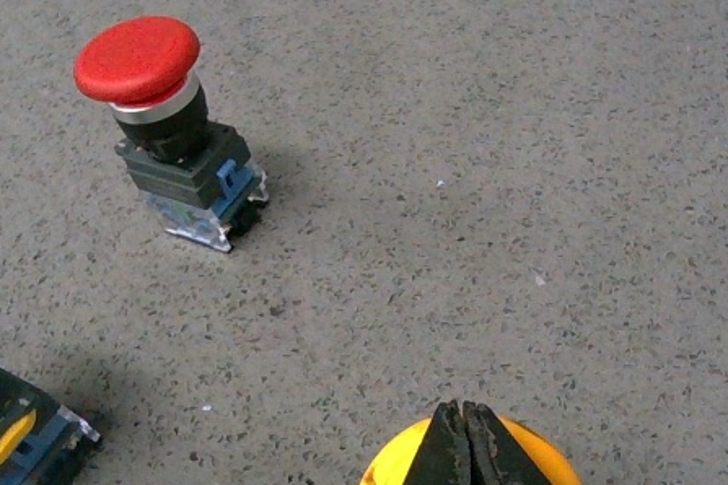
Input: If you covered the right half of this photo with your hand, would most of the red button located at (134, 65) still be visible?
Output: yes
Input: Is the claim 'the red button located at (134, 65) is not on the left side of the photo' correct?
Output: no
